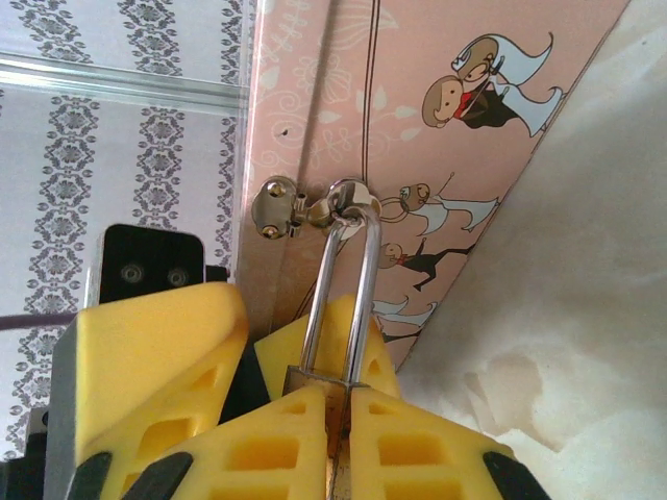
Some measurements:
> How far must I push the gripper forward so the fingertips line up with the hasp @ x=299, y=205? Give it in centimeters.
4.4
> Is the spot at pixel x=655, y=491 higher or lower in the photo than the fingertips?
lower
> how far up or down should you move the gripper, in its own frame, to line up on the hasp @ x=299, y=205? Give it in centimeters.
3.4 up
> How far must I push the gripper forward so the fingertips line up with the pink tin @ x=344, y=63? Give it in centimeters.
3.6
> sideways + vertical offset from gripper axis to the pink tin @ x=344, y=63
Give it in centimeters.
0.2 right, 7.1 up
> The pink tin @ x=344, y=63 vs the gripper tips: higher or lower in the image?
higher
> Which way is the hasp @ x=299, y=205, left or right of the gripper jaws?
left
